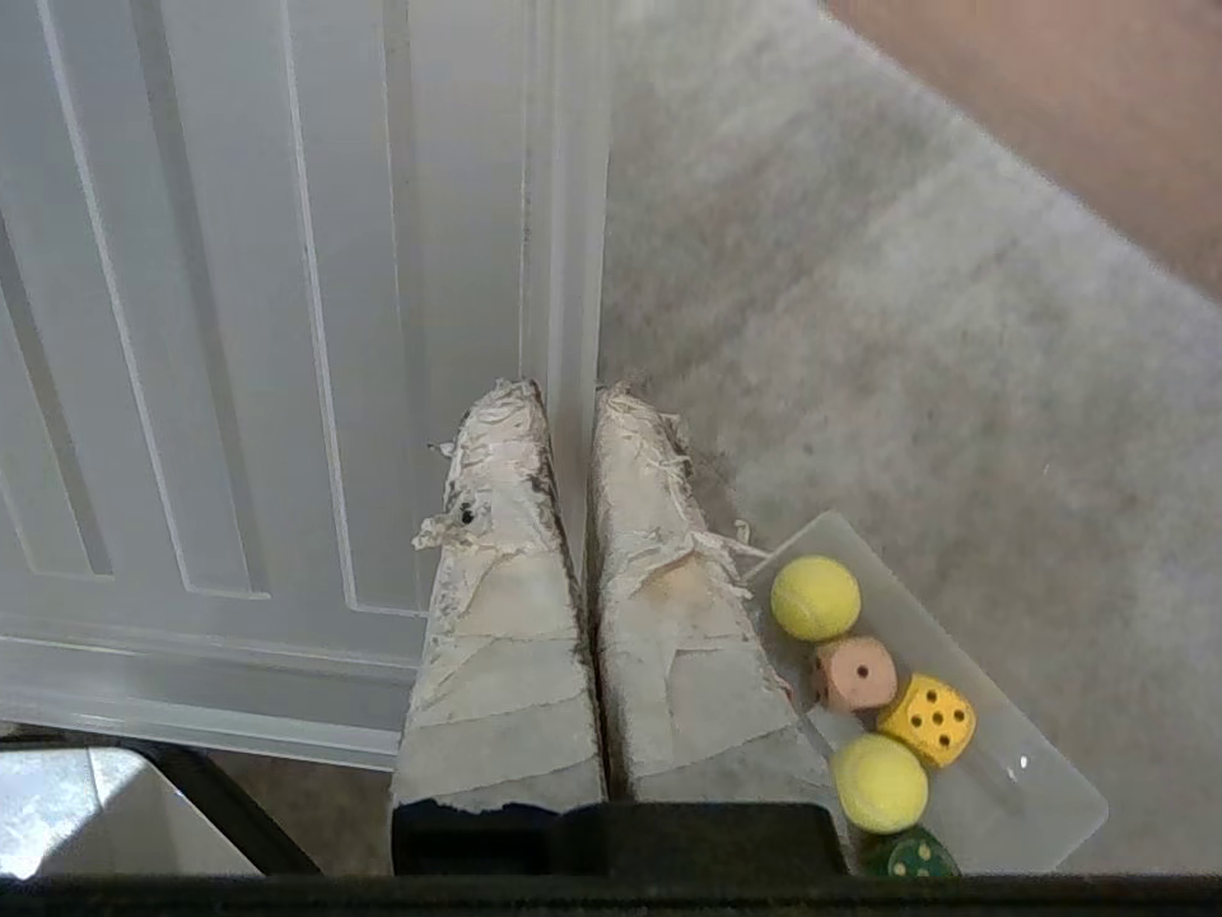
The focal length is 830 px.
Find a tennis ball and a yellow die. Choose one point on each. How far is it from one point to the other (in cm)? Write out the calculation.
Tennis ball: pixel (816, 587), depth ≈ 60.9 cm
Yellow die: pixel (929, 717), depth ≈ 58.2 cm
Difference across the image ≈ 11.3 cm
Depth difference = 60.9 − 58.2 = 2.7 cm
Distance = √(difference across the image² + depth difference²) = √(11.3² + 2.7²) = 11.6 cm
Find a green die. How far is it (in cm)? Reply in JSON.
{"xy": [906, 855], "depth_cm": 55.7}
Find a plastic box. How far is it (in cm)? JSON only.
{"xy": [1015, 806], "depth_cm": 56.7}
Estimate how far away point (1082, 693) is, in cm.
63.2
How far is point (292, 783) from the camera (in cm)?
64.5
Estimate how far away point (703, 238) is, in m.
0.788
